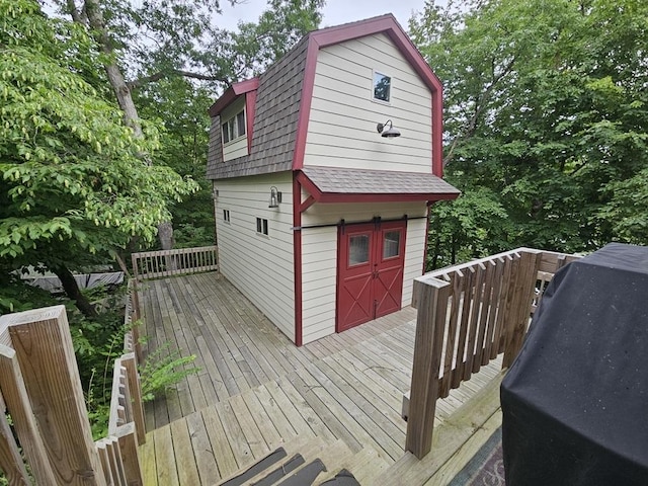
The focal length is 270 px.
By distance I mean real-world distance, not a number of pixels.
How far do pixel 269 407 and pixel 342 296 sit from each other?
81.3 inches

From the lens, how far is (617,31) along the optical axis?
5.29 metres

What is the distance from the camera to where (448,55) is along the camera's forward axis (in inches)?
281

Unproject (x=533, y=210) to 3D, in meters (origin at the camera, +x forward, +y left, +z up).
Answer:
(7.00, -5.45, 0.86)

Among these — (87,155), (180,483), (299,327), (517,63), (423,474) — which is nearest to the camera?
(423,474)

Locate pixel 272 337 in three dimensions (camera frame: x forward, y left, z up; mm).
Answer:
(4473, 852, -1578)

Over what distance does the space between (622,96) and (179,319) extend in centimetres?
969

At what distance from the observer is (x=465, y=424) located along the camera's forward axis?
188 centimetres

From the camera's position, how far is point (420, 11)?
8984 mm

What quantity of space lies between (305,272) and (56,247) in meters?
3.08

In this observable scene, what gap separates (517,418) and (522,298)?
5.17ft

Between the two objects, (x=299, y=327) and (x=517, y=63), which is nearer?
(x=299, y=327)

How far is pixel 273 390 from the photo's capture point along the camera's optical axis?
322 cm

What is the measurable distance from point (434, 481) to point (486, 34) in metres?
9.15

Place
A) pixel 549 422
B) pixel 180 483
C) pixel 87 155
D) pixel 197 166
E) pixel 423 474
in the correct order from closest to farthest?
pixel 549 422, pixel 423 474, pixel 180 483, pixel 87 155, pixel 197 166

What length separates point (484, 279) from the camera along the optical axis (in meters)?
1.88

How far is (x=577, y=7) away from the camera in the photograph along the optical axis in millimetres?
6523

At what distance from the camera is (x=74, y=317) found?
13.3ft

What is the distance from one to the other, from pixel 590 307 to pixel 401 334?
3.66 meters

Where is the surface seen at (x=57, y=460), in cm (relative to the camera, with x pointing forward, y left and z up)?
(72, 71, -58)

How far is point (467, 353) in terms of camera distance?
1950 millimetres

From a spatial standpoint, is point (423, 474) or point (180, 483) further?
point (180, 483)

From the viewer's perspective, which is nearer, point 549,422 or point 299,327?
point 549,422
